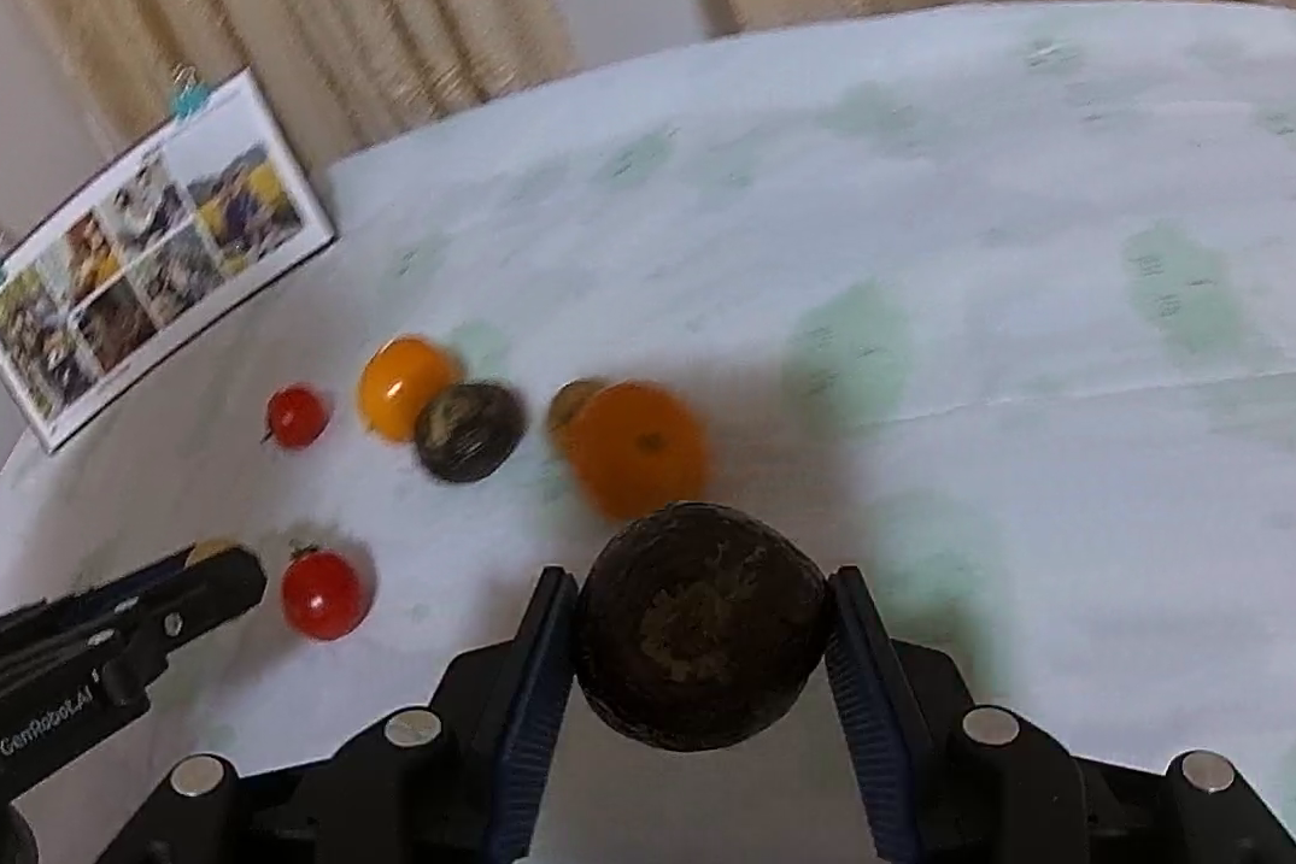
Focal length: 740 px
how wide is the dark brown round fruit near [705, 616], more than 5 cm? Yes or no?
No.
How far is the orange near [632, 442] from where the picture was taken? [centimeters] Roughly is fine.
19 cm.
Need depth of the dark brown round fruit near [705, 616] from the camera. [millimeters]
107 mm.
